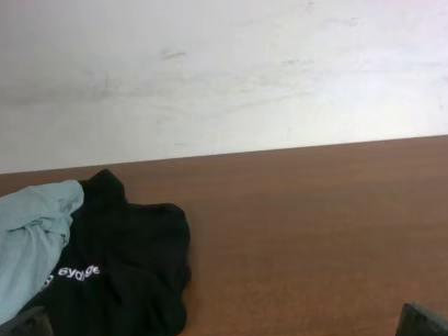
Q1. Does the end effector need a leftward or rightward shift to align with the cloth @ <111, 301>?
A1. left

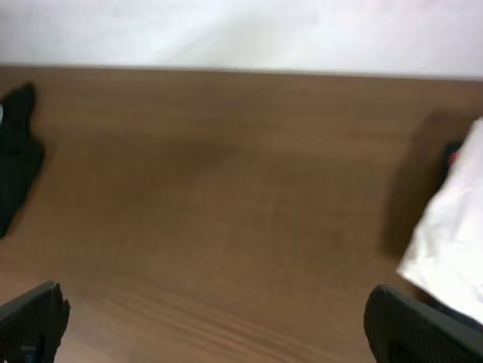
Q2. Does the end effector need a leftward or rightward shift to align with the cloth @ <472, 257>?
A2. right

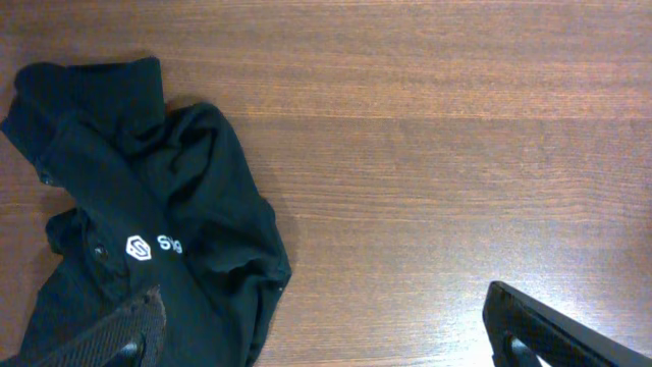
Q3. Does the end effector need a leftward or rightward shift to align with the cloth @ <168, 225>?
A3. left

